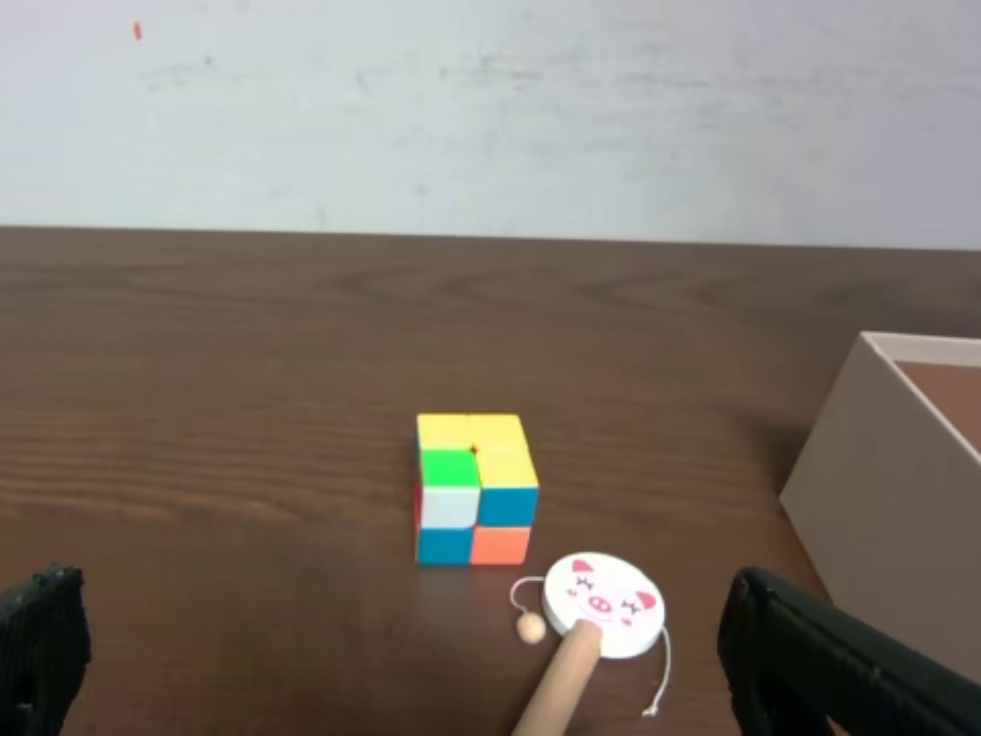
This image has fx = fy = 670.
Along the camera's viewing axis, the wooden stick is 9.6 inches out.
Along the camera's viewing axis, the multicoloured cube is 11.0 inches out.
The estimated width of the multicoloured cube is 2.0 inches.
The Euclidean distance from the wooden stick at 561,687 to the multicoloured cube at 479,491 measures 3.1 inches.
